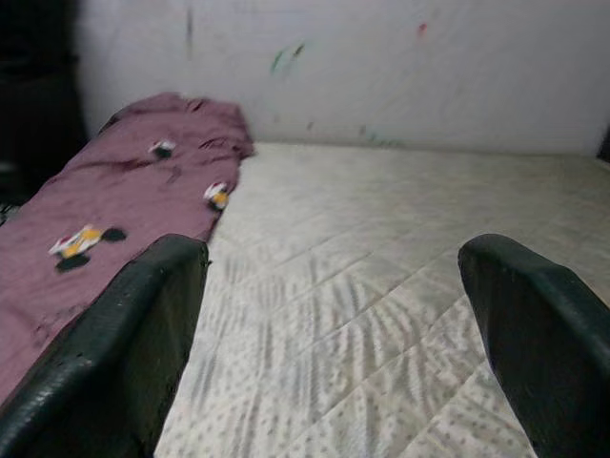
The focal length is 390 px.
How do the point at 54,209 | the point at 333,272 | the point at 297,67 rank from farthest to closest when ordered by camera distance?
the point at 297,67 → the point at 54,209 → the point at 333,272

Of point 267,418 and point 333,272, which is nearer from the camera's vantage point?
point 267,418

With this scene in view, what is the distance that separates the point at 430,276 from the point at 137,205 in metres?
0.64

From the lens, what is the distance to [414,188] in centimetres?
106.2

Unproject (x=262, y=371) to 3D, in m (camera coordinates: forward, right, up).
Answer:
(0.536, -0.060, -0.201)

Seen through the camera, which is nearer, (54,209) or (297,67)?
(54,209)

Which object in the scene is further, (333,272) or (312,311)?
(333,272)

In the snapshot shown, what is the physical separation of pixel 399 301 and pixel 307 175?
1.781ft

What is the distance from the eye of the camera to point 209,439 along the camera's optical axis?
45.4 cm

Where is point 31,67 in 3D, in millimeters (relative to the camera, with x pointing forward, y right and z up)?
(962, -680, 394)

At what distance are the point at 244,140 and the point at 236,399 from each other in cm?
84.2

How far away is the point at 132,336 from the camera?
0.204 feet

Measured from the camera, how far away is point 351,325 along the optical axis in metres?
0.62

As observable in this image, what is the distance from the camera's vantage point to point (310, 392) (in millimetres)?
511

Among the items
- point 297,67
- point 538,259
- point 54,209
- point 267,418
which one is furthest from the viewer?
point 297,67

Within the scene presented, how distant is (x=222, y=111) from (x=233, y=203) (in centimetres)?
43.2

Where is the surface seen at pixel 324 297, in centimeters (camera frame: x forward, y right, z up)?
(67.0, 3.2, -12.3)

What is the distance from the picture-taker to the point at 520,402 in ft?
0.26

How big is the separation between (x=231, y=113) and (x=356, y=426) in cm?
101.8

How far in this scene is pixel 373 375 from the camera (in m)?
0.54

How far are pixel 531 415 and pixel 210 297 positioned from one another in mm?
625

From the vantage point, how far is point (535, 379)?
7.4 cm

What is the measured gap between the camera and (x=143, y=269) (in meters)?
0.07
